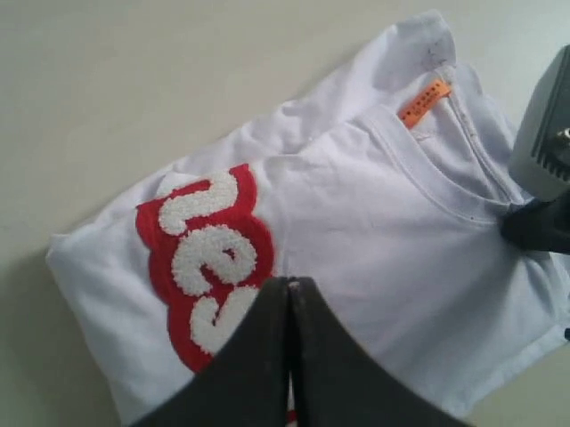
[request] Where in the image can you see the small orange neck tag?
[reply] <425, 100>
